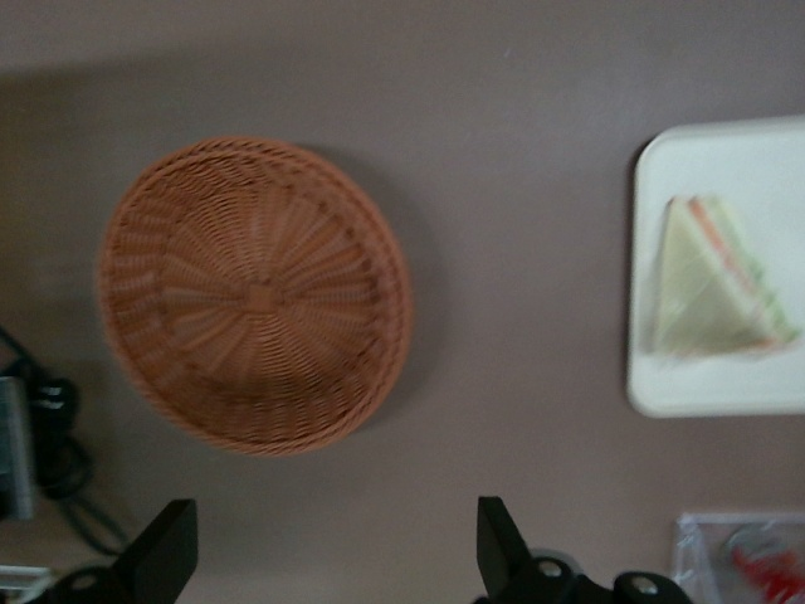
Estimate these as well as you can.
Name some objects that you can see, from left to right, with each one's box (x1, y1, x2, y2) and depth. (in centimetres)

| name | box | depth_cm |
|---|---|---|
| brown wicker basket | [99, 138, 413, 456] | 48.1 |
| white rectangular tray | [628, 117, 805, 417] | 42.7 |
| clear plastic container | [673, 513, 805, 604] | 50.3 |

